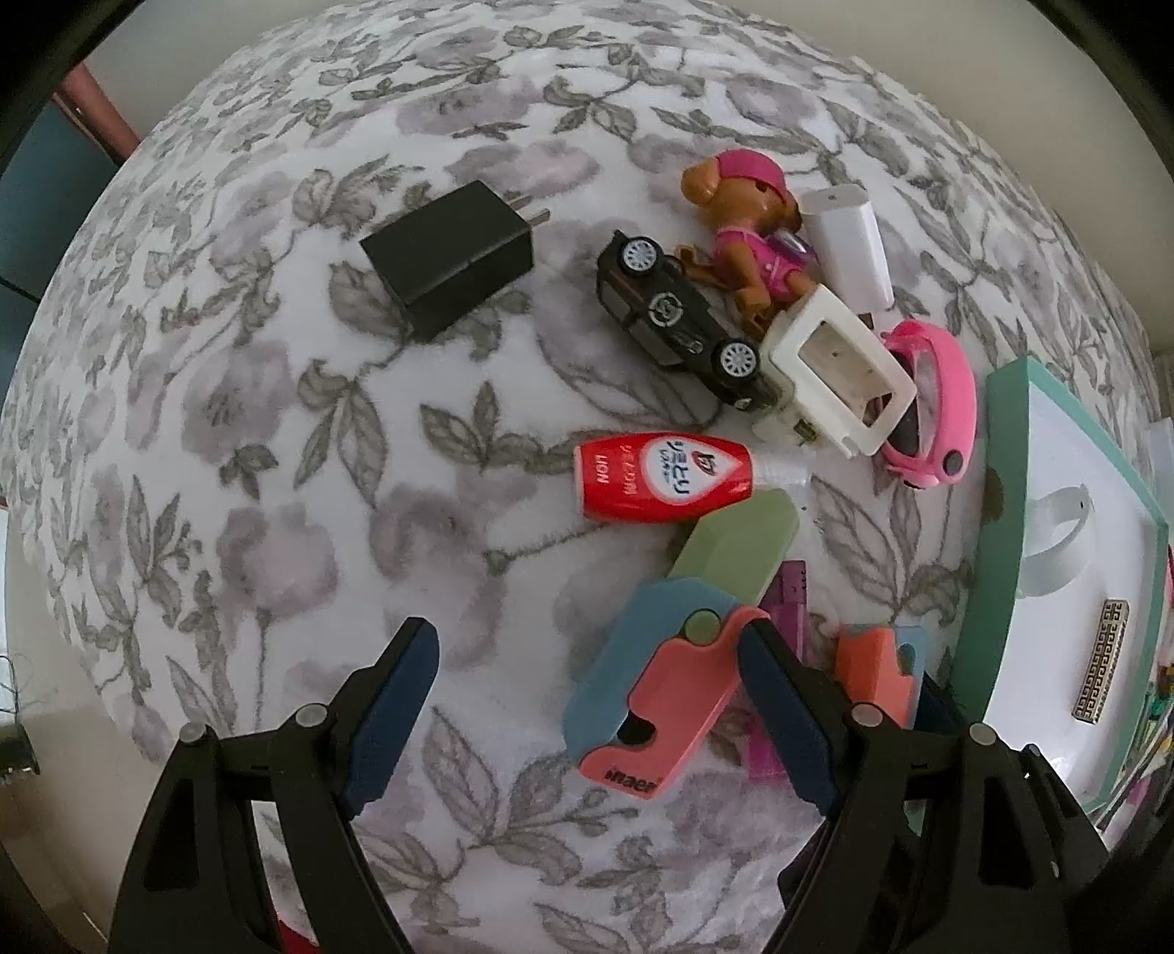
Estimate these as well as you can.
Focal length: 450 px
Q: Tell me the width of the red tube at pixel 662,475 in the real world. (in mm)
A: Best guess: 25 mm.
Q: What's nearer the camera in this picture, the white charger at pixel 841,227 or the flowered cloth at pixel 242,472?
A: The white charger is nearer.
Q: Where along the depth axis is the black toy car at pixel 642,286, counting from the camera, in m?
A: Somewhere near 0.123 m.
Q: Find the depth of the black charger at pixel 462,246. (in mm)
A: About 128 mm from the camera.
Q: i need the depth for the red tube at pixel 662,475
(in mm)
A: Roughly 126 mm.
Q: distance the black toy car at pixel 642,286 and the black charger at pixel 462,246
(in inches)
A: I'd say 2.4 in.
